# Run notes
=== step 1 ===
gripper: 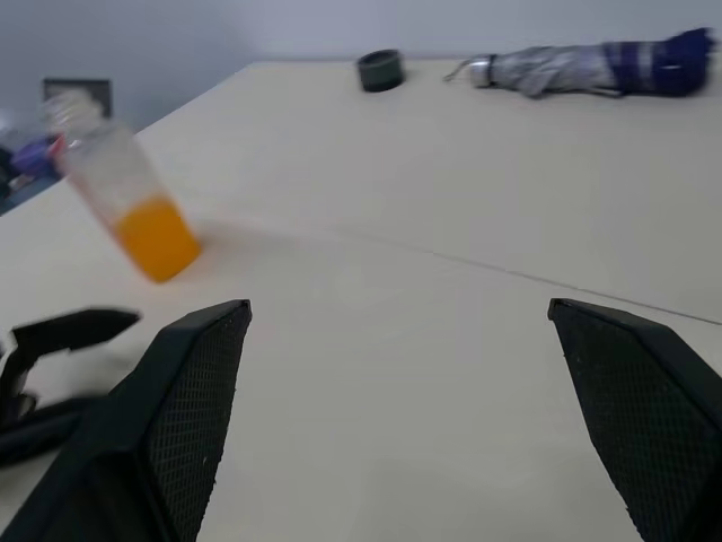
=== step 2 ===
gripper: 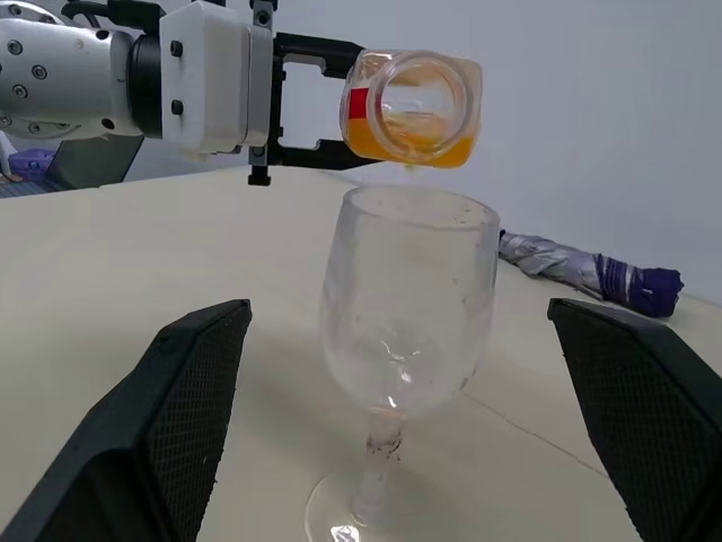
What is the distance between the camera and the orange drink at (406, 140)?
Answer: approx. 6.9 in
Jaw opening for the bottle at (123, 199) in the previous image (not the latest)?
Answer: approx. 2.4 in
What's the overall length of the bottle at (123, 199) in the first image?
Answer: approx. 6.6 in
